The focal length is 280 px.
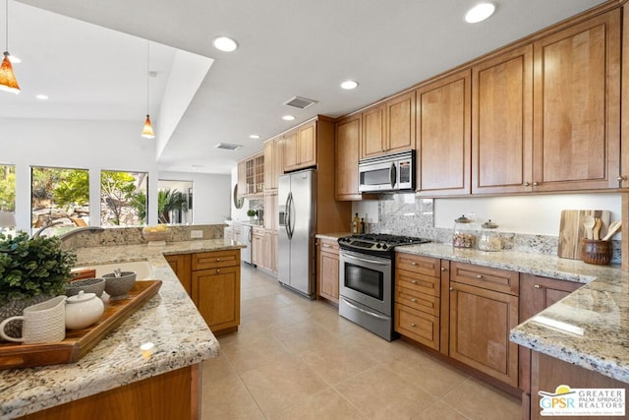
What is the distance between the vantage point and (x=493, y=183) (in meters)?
2.21

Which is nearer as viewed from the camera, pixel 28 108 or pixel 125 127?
pixel 28 108

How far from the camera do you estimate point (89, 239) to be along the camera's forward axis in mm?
2615

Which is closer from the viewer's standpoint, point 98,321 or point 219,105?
point 98,321

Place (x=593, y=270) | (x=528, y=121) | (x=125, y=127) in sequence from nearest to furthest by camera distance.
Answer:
1. (x=593, y=270)
2. (x=528, y=121)
3. (x=125, y=127)

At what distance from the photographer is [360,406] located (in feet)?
5.85

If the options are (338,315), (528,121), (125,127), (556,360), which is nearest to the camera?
(556,360)

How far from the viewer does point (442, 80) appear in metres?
2.54

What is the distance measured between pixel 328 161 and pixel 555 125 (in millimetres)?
2406

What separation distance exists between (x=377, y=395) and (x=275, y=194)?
11.2 ft

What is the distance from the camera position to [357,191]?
347 cm

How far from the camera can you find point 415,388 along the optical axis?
1.97 meters

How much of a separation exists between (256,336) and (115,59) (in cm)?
409

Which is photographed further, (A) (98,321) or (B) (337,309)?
(B) (337,309)

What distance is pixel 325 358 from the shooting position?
234 centimetres

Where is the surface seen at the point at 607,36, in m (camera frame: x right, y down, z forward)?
(1.77, -1.04, 1.68)

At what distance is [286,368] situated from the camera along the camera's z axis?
2205mm

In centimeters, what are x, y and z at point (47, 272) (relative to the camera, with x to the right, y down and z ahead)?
(-72, 17, 76)

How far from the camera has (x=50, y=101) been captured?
517 centimetres

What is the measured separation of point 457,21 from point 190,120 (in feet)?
10.9

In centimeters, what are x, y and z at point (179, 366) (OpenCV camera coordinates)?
(-34, 40, 71)

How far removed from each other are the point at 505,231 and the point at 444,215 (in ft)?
1.88

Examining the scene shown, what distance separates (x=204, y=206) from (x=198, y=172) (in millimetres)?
1178
